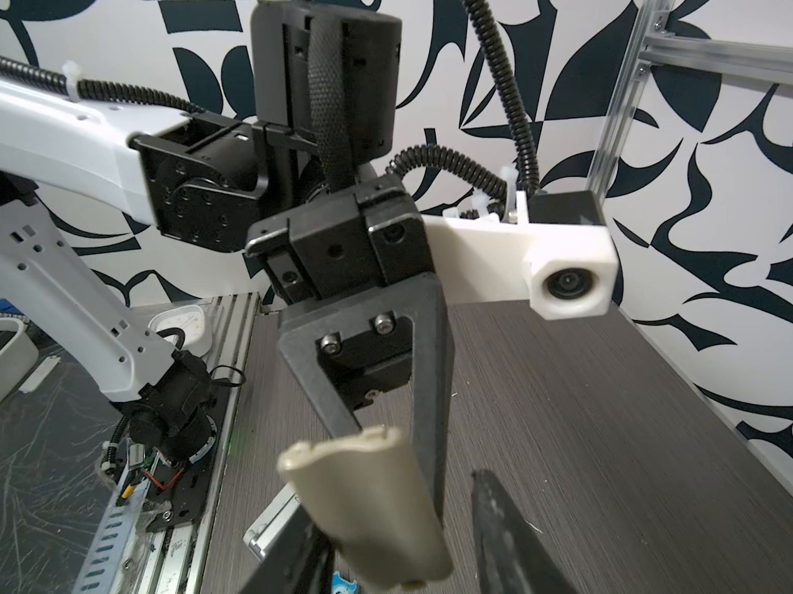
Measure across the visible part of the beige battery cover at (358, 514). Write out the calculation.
Actual span ≈ 2.4 cm
Endpoints: (320, 529), (426, 489)
Span in the image = sqrt((426 - 320)^2 + (529 - 489)^2) = 113 px
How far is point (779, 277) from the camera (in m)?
0.46
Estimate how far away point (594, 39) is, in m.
0.59
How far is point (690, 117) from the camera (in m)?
0.54
